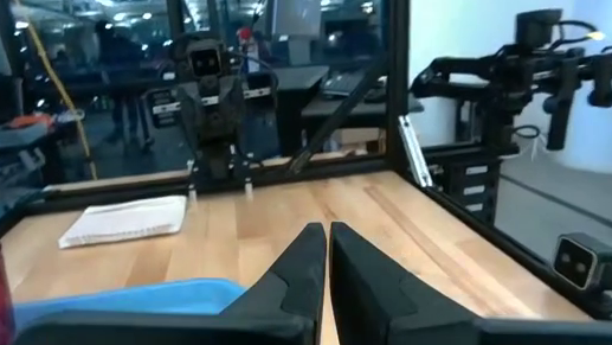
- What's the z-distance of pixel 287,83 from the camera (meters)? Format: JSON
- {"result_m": 1.310}
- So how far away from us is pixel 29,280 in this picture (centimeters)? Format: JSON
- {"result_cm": 49.0}
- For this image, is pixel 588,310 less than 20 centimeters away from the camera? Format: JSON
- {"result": false}
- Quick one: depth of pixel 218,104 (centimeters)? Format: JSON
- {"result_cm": 56.1}
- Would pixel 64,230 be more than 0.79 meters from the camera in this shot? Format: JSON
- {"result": false}
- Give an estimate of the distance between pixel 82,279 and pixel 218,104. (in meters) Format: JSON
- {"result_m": 0.301}
